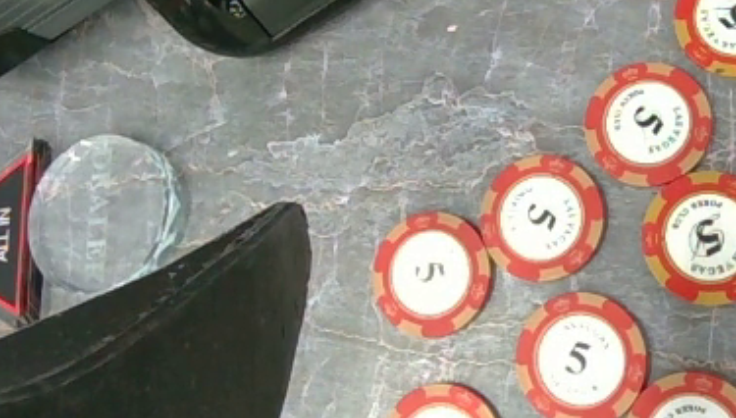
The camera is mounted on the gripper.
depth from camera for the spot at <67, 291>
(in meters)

That's 0.330 m.

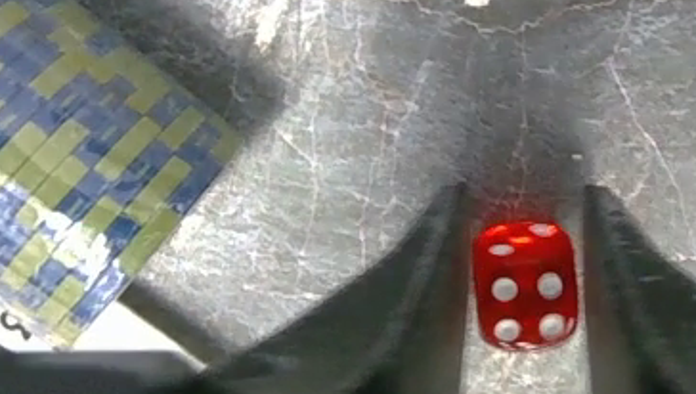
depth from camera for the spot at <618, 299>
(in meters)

That's 0.091 m.

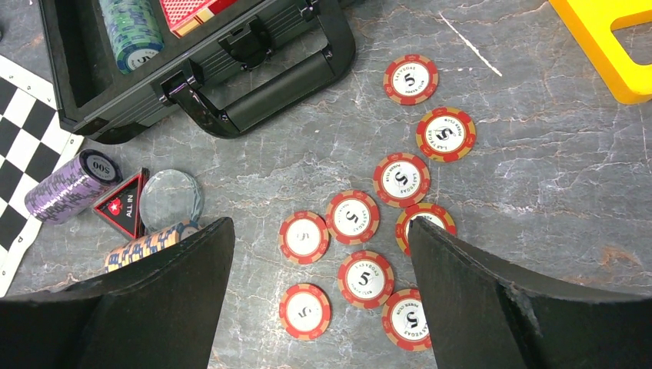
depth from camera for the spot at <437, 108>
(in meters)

That's 0.239 m.

